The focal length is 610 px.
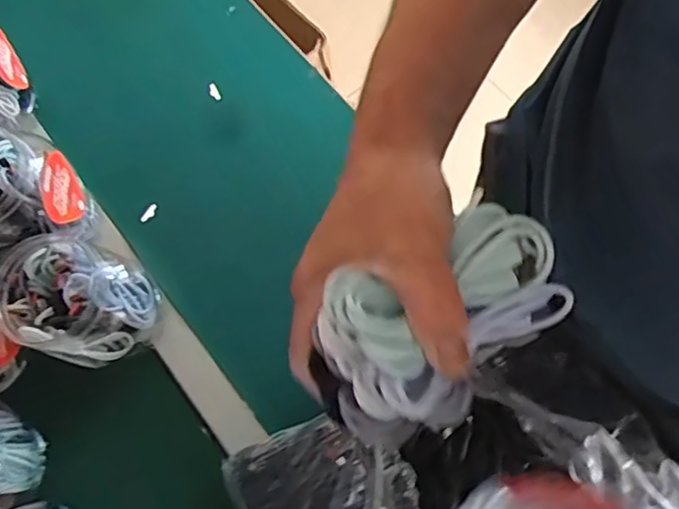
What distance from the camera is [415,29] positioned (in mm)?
318

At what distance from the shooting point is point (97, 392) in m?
0.621

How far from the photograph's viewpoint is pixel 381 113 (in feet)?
1.040

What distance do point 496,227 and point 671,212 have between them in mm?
80

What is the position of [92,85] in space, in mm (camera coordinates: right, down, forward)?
(-398, -272, 980)

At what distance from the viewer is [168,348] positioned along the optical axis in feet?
2.033

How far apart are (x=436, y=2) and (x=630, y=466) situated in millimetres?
397

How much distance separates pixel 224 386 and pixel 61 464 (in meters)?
0.171

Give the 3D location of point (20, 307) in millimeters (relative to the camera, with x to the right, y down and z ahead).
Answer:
(-277, 46, 529)

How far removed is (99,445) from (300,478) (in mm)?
225

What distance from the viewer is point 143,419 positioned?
62.8cm

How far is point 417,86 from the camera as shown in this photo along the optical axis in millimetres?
316

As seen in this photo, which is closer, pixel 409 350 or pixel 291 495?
pixel 409 350

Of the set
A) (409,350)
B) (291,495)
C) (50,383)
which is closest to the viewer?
(409,350)

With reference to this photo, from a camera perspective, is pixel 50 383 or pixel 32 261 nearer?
pixel 32 261

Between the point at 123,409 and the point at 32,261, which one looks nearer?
the point at 32,261

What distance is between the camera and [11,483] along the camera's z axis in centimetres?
52.9

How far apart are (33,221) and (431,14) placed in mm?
418

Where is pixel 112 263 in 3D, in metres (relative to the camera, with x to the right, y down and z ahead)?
(-0.201, 0.008, 0.540)

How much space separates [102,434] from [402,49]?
0.494 m

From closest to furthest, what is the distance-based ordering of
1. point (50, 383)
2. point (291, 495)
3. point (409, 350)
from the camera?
point (409, 350)
point (291, 495)
point (50, 383)

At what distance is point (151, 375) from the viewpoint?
638 millimetres

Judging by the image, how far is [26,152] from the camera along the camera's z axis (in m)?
0.584
